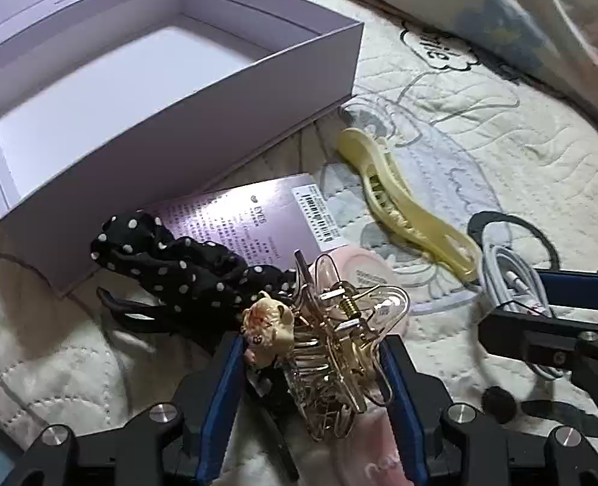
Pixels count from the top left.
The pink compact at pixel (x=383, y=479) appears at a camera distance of 11.5 centimetres.
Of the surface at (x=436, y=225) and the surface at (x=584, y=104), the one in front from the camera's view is the surface at (x=436, y=225).
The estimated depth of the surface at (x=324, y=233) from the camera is 17.8 centimetres.
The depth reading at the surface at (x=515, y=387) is 14.6 centimetres.
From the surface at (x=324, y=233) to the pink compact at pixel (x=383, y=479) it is 11.3 centimetres.
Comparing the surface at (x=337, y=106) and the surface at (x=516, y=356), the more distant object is the surface at (x=337, y=106).
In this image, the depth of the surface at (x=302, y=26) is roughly 23.3 centimetres.
